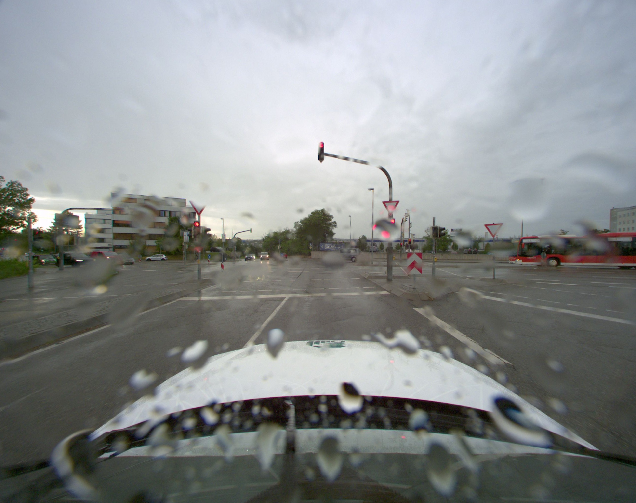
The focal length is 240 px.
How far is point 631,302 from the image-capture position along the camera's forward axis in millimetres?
7798

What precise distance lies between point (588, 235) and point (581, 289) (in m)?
19.7

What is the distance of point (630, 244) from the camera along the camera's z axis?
21.7m

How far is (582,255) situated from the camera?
70.7 ft

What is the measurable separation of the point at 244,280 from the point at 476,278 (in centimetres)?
1284

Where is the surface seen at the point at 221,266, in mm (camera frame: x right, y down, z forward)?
(-6198, 971, 14658)

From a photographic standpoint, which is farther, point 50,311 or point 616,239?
point 616,239

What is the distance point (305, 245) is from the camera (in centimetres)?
6256

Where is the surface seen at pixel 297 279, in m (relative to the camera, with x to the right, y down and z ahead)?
(-1.34, 1.56, 12.94)

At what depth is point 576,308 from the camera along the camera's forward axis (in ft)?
22.0

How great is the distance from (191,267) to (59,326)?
109ft

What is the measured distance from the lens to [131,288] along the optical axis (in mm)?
10771

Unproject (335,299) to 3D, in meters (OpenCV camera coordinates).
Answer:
(0.39, 1.51, 7.39)

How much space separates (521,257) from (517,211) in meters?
15.3

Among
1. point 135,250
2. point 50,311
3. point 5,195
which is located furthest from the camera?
point 135,250

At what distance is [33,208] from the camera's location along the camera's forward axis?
105ft

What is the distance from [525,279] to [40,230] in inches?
997

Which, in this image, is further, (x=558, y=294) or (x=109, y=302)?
(x=558, y=294)

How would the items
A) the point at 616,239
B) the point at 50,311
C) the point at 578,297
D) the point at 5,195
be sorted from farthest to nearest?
the point at 5,195 → the point at 616,239 → the point at 578,297 → the point at 50,311

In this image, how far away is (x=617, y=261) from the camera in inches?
816

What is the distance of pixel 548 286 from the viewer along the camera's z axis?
1116cm

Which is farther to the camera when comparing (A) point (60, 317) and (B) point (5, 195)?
(B) point (5, 195)

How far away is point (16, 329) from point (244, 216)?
28.4 feet
